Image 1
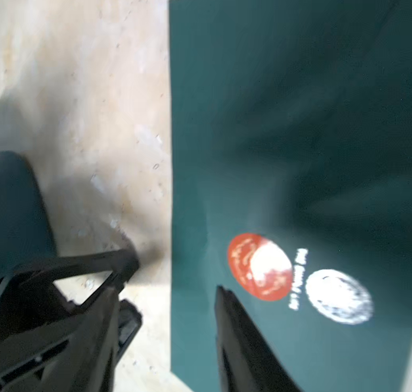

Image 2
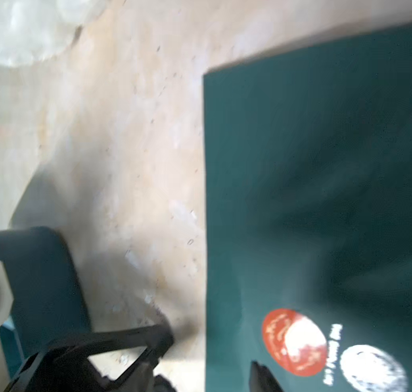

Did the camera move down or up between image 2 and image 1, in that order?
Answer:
down
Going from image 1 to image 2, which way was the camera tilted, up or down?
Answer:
up
